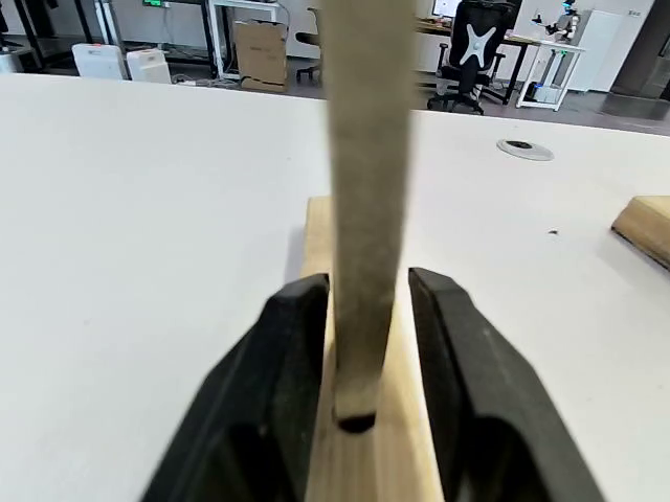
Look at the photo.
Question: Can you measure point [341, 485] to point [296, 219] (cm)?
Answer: about 16.5 cm

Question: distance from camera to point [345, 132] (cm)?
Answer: about 5.2 cm

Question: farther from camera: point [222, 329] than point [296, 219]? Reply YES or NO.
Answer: NO

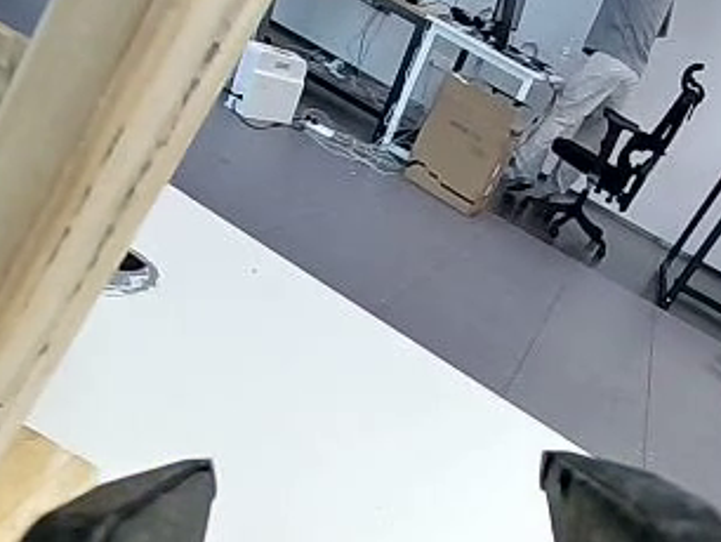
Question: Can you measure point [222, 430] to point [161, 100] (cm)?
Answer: about 17.5 cm

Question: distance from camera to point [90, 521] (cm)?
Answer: about 7.2 cm

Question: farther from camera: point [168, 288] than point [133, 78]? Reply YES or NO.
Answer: YES

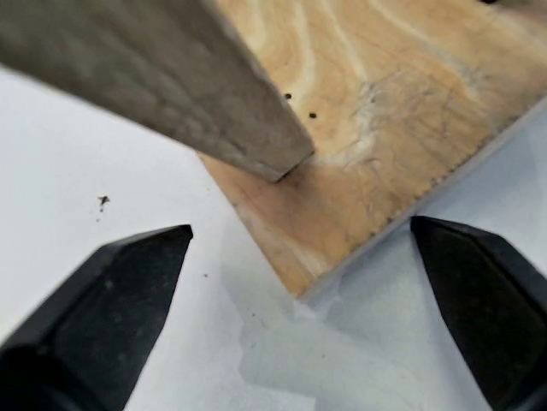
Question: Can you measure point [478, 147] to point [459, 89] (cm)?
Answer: about 2.2 cm

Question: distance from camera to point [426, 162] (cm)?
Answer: about 8.4 cm

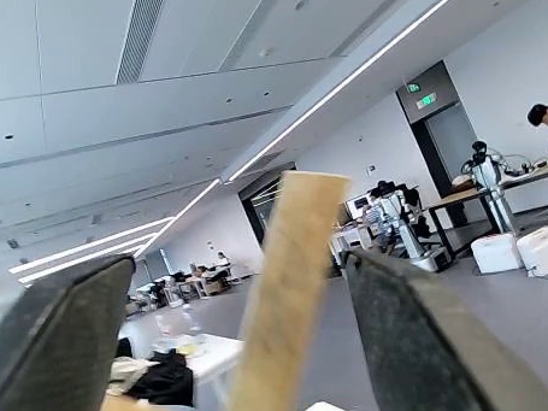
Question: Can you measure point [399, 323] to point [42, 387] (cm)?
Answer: about 6.4 cm

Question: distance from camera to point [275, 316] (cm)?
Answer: about 11.9 cm

